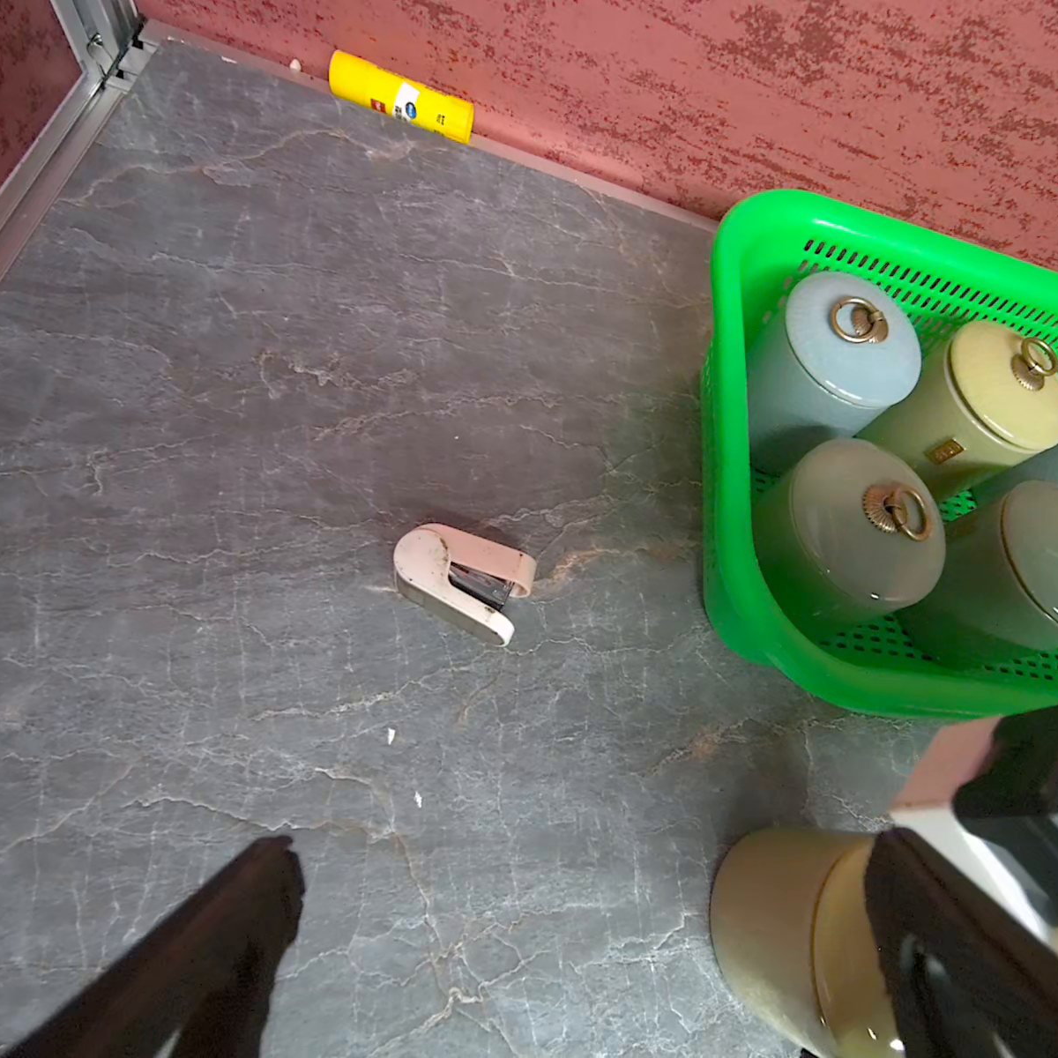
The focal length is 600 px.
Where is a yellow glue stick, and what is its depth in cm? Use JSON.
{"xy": [369, 85], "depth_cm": 41.0}
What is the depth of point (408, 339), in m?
0.348
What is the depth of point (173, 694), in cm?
25.6
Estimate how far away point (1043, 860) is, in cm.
11.4
